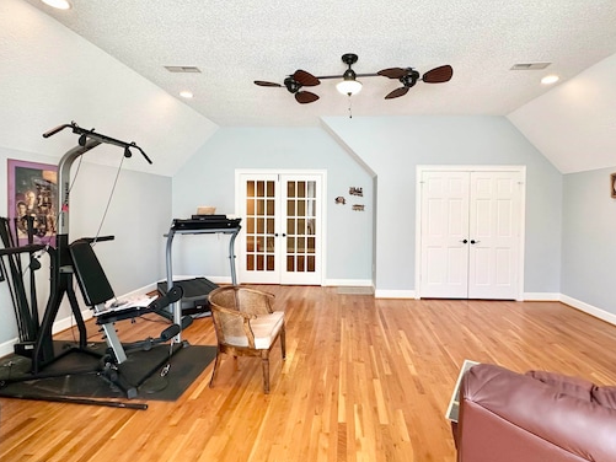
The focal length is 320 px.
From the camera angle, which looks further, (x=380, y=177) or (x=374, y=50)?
(x=380, y=177)

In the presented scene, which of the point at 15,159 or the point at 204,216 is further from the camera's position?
the point at 204,216

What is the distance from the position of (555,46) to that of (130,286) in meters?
6.19

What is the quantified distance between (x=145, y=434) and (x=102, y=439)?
9.9 inches

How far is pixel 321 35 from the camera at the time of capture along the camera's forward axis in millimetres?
2654

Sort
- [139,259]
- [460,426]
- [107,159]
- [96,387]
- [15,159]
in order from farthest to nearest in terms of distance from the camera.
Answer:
[139,259], [107,159], [15,159], [96,387], [460,426]

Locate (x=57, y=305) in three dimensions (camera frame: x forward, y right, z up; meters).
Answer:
(3.15, -2.23, -0.65)

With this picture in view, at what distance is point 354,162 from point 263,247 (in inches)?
94.6

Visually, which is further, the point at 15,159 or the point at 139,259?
the point at 139,259

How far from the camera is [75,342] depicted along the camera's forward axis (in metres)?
3.84

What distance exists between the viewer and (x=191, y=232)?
4412 millimetres

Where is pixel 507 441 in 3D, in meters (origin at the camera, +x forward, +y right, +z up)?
(0.99, 0.62, -0.65)

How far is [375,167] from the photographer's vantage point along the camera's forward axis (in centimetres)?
529

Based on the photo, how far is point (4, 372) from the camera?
3135 millimetres

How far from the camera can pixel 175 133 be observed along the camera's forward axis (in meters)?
5.25

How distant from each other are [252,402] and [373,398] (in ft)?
3.06

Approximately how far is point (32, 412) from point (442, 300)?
4.99 m

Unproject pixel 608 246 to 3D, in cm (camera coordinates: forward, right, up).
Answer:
(407, 405, -20)

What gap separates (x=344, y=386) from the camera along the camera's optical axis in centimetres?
277

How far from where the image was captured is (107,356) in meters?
3.01

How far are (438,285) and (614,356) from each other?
93.8 inches

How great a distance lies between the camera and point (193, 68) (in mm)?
3481

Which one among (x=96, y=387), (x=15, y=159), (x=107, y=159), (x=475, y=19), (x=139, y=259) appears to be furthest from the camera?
(x=139, y=259)
